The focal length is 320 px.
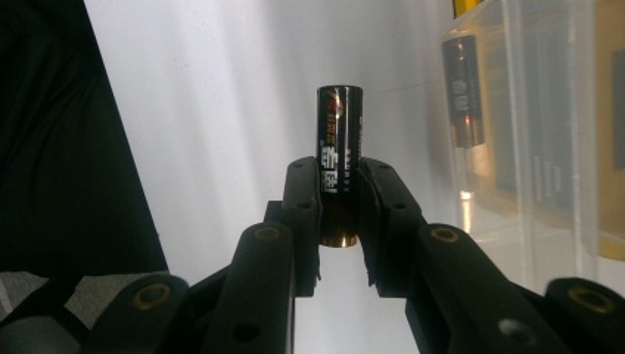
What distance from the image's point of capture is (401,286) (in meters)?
0.082

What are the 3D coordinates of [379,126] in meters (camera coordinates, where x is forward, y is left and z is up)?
(0.275, -0.058, 0.043)

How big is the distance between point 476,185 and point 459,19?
5.37 inches

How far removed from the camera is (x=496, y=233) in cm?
30.4

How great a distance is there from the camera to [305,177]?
97mm

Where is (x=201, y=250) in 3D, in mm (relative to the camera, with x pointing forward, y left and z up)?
(277, 96, -63)

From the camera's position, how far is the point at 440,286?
61 millimetres

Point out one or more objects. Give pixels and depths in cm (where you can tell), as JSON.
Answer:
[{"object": "battery", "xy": [339, 140], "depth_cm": 10.1}, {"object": "pulled-out clear drawer", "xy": [532, 133]}]

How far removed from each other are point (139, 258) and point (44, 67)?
8.88 inches

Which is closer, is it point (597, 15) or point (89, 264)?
point (597, 15)

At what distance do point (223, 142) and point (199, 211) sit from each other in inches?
2.46

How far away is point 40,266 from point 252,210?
0.283 meters

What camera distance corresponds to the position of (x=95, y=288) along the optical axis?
1000mm

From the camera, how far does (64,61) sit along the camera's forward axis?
12.97 inches

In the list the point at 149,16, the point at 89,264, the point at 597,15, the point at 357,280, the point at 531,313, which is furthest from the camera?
the point at 89,264

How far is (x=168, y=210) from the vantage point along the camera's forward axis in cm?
26.7

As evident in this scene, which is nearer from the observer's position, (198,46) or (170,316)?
(170,316)

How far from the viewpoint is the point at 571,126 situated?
0.174 meters
